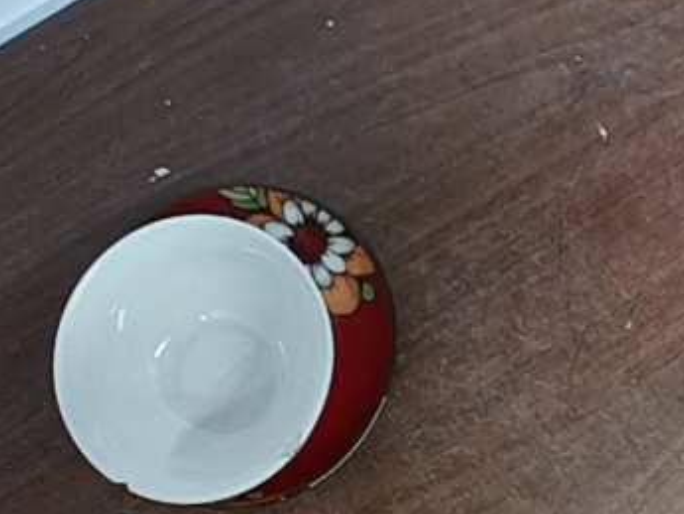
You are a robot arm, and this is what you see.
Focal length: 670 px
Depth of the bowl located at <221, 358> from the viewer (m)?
Close to 0.302 m.
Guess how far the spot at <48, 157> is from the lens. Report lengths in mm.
Its depth is about 386 mm.
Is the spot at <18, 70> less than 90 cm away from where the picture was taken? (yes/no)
Yes.
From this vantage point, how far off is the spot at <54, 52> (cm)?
42.0 cm from the camera.
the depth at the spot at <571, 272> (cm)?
Roughly 32.3 cm from the viewpoint.
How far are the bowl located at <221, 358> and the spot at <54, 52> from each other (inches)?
Somewhere around 10.3 in.
